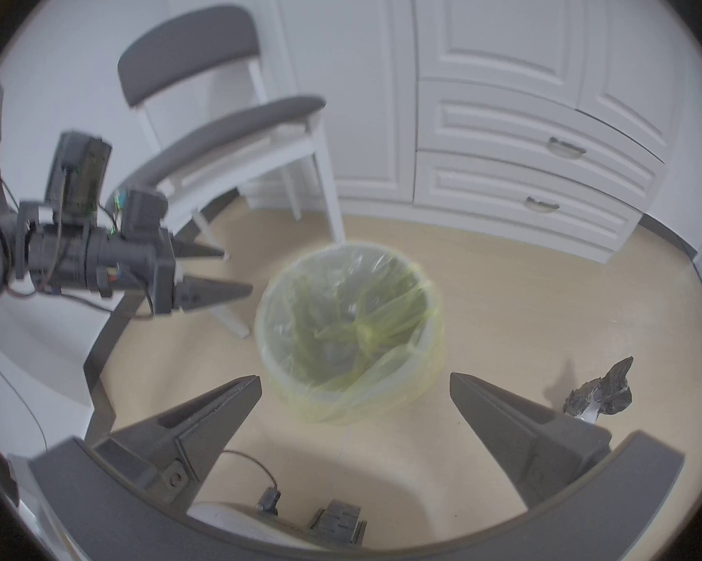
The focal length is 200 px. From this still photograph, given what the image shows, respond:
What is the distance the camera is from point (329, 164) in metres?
0.351

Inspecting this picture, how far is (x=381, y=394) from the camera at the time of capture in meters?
0.184

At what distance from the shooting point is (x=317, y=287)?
12.55 inches

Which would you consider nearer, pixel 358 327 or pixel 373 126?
pixel 358 327

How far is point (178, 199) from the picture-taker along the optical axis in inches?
9.31

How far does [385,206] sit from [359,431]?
2.173 feet

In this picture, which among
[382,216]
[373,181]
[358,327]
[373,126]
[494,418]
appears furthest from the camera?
[382,216]

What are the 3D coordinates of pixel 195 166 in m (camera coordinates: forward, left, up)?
(0.220, 0.219, 0.159)

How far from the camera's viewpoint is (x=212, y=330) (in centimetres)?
53.1

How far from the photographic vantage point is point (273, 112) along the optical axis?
232 mm

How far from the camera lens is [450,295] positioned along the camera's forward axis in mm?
501

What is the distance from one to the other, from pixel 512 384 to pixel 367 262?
411mm

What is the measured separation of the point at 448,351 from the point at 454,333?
4.8 cm

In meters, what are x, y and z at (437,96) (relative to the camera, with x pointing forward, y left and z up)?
(0.358, -0.205, 0.434)

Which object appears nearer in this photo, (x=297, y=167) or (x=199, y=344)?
(x=199, y=344)

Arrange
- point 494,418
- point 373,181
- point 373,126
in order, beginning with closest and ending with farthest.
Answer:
point 494,418 < point 373,126 < point 373,181

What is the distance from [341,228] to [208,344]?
1.631ft

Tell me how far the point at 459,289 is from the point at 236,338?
61.7 centimetres

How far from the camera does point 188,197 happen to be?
24.5cm

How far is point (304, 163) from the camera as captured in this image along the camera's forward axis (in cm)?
64.4

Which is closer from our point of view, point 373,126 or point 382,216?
point 373,126

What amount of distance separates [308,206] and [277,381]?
2.457 feet

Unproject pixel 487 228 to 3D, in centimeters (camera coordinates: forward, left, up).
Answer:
(59.6, -45.6, 17.1)
